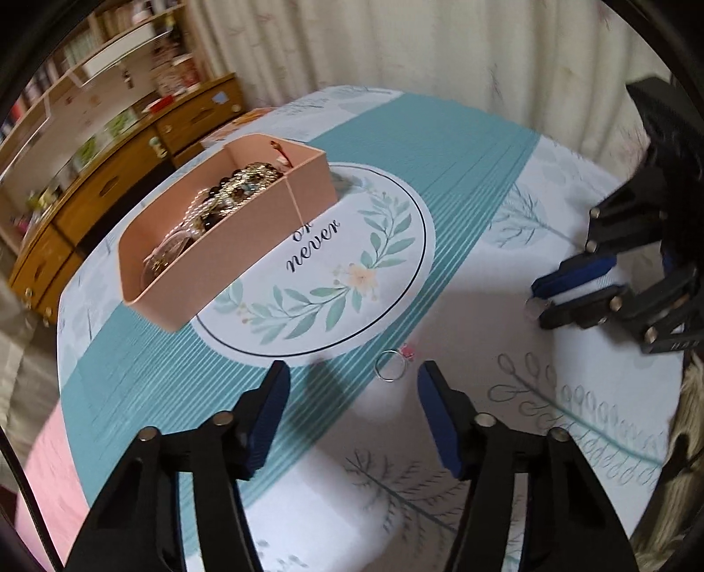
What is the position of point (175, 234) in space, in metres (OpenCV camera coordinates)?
(-0.157, -0.058, 0.202)

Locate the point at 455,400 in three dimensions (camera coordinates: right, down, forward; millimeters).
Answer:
(37, 36, 85)

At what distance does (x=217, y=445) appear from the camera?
6.2 centimetres

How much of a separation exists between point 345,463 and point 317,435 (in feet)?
0.065

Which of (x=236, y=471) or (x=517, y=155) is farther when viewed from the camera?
(x=517, y=155)

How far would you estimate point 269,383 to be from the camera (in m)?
0.095

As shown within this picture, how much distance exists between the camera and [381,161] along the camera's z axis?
238mm

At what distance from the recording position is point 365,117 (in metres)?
0.308

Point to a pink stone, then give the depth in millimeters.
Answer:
(393, 363), 138 millimeters

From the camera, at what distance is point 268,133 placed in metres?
0.330

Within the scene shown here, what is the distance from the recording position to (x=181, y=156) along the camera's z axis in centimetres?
73.4

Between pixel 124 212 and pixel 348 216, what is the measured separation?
0.968 meters

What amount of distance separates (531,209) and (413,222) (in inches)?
4.24

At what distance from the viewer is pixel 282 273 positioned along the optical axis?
0.593 ft

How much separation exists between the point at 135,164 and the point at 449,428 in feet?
3.473

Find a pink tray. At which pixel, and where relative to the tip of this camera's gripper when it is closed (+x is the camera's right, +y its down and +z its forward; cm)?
(282, 220), offset (-4.9, -9.1, 5.5)

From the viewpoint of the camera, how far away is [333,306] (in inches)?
6.38

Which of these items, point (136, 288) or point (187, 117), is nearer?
point (136, 288)

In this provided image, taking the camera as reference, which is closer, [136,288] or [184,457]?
[184,457]
